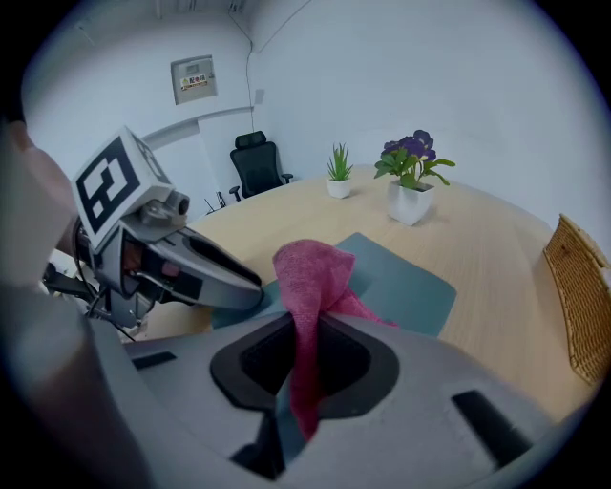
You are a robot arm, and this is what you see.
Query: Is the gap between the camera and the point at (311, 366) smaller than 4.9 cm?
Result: nope
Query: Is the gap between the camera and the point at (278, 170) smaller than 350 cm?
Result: yep
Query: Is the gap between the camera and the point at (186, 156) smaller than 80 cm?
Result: nope
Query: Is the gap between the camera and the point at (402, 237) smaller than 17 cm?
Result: nope
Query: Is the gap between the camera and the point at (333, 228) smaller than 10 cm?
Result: nope
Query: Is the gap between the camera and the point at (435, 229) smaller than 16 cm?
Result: nope
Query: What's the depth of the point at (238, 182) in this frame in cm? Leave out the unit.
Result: 170.6
